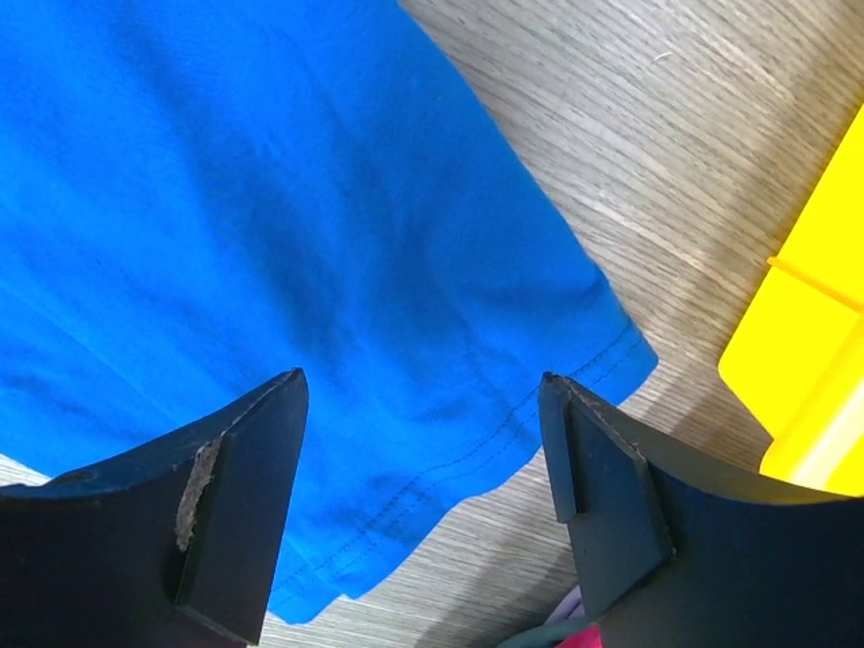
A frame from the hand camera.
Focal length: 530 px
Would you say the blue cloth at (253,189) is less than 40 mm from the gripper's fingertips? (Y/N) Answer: N
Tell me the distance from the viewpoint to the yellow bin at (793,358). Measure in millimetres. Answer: 159 mm
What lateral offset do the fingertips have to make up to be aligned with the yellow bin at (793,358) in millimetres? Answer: 112 mm right
